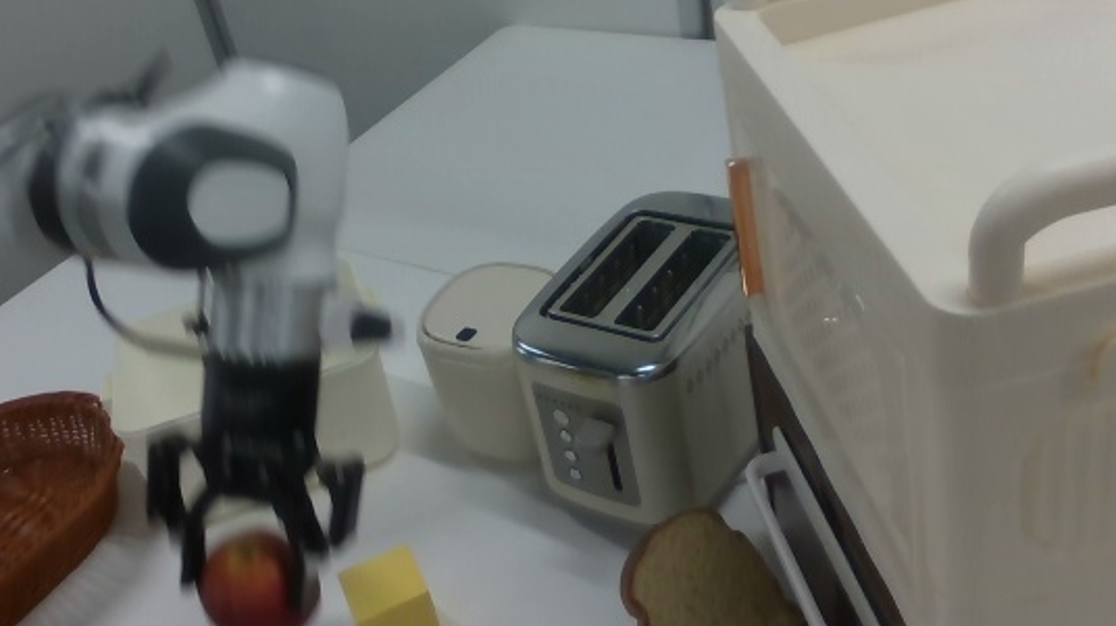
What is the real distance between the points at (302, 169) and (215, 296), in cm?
9.6
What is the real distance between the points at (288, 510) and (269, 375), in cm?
9.2
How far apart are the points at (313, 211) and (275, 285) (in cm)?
5.1
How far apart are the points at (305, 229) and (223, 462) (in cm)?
16.3
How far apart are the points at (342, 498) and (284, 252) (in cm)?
16.2
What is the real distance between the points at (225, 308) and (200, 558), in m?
0.19
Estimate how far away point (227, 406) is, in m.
0.78
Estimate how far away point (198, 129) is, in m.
0.69
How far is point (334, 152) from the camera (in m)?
0.78
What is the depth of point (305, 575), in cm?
81.4
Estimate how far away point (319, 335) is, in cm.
79.0
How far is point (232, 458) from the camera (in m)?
0.81
